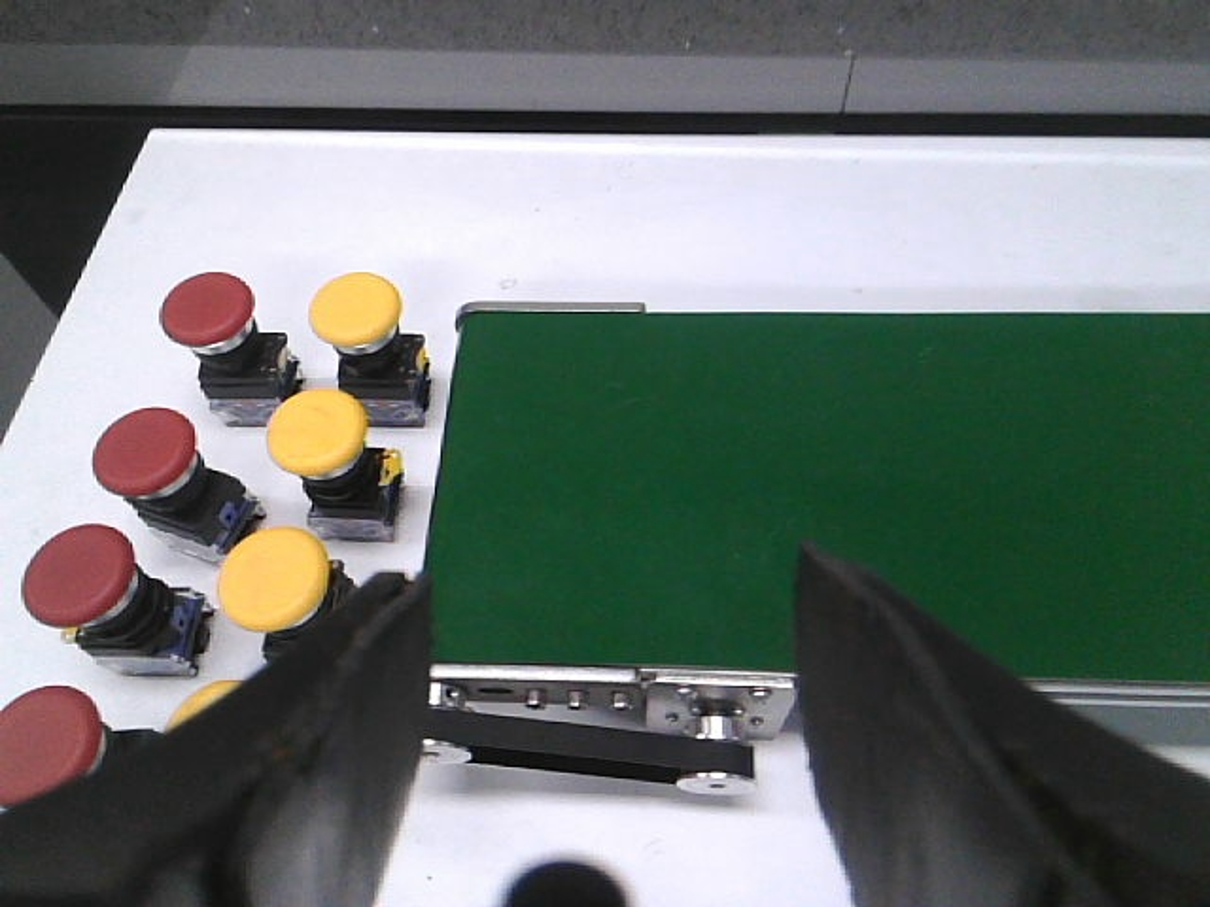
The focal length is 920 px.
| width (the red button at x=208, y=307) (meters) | 0.04 |
